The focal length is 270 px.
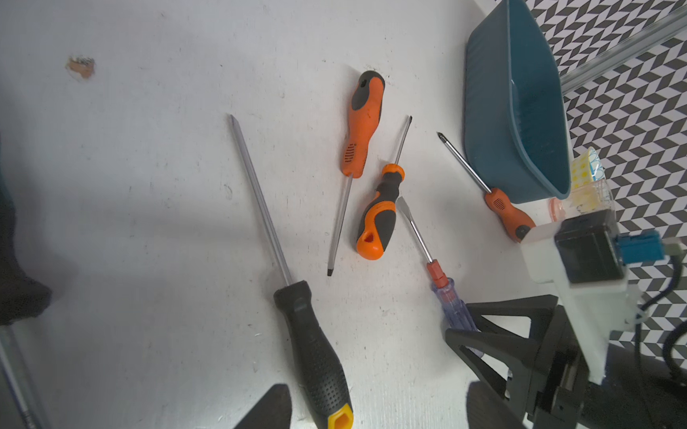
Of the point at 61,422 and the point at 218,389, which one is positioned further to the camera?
the point at 218,389

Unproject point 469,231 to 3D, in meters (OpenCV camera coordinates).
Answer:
(0.147, 0.019, 0.298)

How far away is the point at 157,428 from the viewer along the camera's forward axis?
12.0 cm

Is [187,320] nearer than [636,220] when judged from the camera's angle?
Yes

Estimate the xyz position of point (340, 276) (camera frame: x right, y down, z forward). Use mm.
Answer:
(-1, 43, 191)

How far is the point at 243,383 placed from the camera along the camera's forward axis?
0.142m

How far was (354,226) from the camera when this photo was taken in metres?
0.208

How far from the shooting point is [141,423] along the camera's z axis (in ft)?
0.386

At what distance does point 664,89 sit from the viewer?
21.37 inches

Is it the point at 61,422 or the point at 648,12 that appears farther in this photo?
the point at 648,12

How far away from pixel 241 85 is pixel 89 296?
0.136 metres

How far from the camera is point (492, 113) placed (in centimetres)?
29.0

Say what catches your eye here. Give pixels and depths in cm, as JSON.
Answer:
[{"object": "black-handled screwdriver", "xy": [313, 354], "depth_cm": 14.7}, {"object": "long orange screwdriver", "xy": [360, 127], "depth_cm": 20.8}, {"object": "stubby orange-and-black screwdriver", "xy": [379, 214], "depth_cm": 19.4}]

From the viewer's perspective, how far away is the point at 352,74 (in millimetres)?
245

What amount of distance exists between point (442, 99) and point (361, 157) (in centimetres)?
17.9

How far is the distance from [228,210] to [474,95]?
0.309 meters

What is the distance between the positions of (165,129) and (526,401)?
28.0 cm

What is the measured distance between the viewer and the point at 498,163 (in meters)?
0.295
